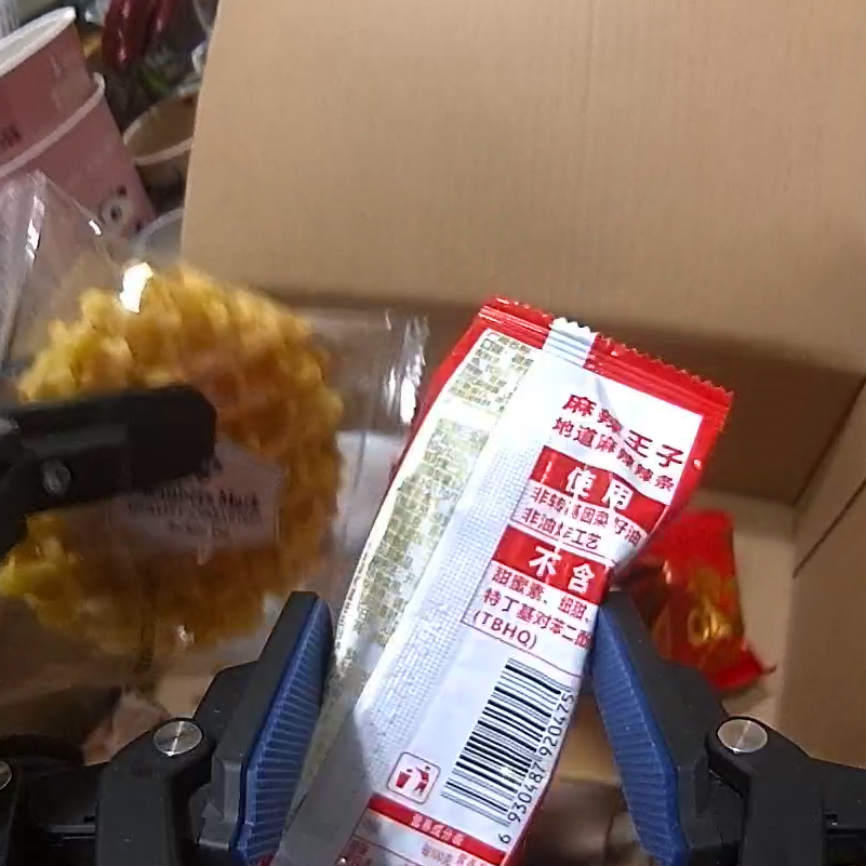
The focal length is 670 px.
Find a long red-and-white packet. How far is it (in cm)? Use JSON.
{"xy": [555, 445], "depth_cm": 12.7}
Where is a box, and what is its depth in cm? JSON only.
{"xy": [548, 36], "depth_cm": 16.8}
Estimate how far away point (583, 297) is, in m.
0.181
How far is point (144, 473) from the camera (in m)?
0.106
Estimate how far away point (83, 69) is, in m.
0.245
